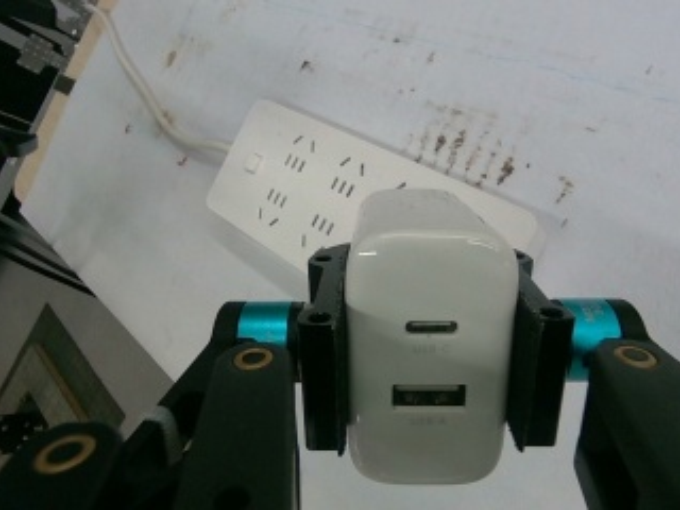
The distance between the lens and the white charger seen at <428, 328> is 8.1 cm.
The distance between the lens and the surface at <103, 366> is 169.7 cm.
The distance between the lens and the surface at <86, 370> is 174.1 cm.
